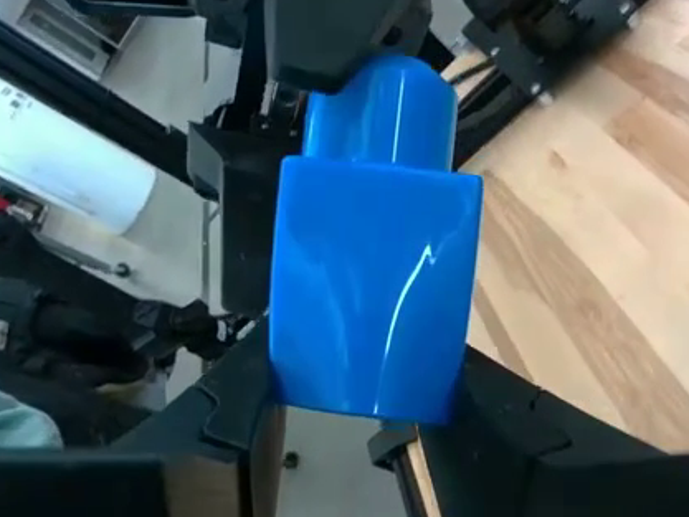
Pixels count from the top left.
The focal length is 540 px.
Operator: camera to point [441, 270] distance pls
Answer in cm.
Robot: I'd estimate 8.3 centimetres.
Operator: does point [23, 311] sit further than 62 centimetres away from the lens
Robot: Yes
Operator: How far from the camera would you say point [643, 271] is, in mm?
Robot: I'd say 448 millimetres.
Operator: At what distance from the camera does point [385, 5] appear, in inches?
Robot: It's roughly 3.4 inches from the lens.
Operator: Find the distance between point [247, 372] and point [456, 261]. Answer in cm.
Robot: Straight line: 3.6 centimetres.
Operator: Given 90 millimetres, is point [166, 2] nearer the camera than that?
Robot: No
